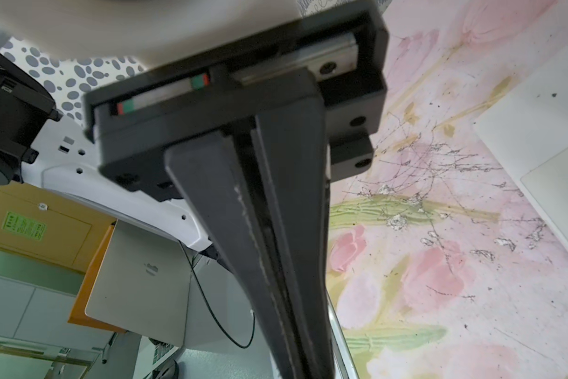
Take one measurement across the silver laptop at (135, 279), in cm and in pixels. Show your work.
Real size ~ 20.6 cm
Edge pixels: (100, 267), (187, 299)
Apparent size = sqrt((187 - 100)**2 + (299 - 267)**2) = 93 px
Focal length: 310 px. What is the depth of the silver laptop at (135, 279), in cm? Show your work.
Distance = focal length * real size / apparent size = 310 * 20.6 / 93 = 68.7 cm
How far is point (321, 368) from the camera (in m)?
0.09
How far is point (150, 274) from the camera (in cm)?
73.7
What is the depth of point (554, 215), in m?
0.24
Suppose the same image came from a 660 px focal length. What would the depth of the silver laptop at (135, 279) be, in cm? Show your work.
Distance = focal length * real size / apparent size = 660 * 20.6 / 93 = 146.2 cm
